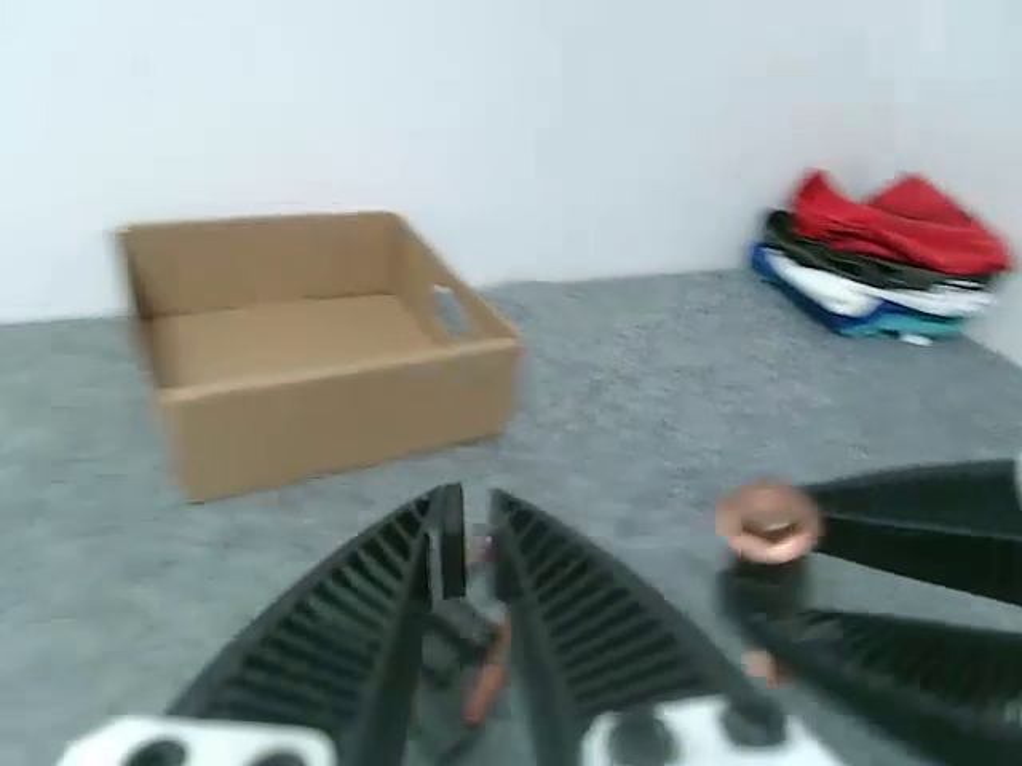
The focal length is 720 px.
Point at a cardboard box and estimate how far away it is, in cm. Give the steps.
Position in the image: (304, 355)
Edge pixels: (148, 368), (476, 295)
Apparent size = √((476 − 148)² + (368 − 295)²) = 336 px
Real size ≈ 20.5 cm
Distance from the camera = focal length × real size ÷ apparent size = 720 × 20.5 ÷ 336 = 43.9 cm
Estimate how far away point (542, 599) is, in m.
0.100
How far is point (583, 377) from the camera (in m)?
0.517
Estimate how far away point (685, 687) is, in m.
0.082
